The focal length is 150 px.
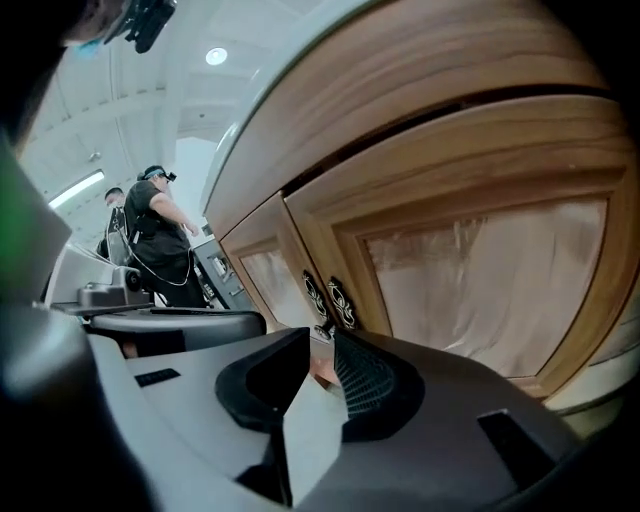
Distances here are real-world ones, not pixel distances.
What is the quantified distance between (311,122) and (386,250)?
0.093 meters

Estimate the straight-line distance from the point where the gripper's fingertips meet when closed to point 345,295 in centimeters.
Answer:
4.4

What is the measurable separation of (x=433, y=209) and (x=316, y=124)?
0.081 metres

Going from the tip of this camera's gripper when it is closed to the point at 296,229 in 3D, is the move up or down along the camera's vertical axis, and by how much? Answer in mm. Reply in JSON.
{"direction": "up", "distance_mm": 76}

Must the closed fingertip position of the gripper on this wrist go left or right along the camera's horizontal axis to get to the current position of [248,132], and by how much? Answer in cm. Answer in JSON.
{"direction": "left", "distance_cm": 5.5}

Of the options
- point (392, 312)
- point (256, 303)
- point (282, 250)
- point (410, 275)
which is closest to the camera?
point (410, 275)

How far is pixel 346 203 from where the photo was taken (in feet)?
0.298

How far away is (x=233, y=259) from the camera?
1.034 feet

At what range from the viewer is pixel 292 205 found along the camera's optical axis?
12.0 cm

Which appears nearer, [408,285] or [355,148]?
[355,148]

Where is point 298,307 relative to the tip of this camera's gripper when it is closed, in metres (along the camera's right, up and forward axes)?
(-0.022, -0.025, 0.110)

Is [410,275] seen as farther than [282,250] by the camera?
No

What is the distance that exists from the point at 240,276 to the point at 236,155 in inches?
10.96

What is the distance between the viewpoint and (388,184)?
0.231 ft

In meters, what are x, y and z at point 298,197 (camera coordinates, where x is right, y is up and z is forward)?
(-0.015, 0.045, 0.112)

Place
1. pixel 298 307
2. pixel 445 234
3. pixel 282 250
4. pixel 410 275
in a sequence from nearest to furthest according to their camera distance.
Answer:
pixel 445 234 < pixel 410 275 < pixel 282 250 < pixel 298 307

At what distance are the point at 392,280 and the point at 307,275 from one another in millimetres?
82

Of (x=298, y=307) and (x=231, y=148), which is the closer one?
(x=231, y=148)

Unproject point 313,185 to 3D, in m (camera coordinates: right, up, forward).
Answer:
(-0.003, 0.048, 0.098)

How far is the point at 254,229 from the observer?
18.2cm

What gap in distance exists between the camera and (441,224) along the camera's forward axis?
0.210ft

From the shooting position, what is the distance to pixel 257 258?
0.231 m

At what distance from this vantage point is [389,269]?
0.315 ft

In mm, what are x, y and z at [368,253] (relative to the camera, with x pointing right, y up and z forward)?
(35, 1, 100)

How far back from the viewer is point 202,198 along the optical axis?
0.841 ft

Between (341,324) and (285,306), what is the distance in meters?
0.124
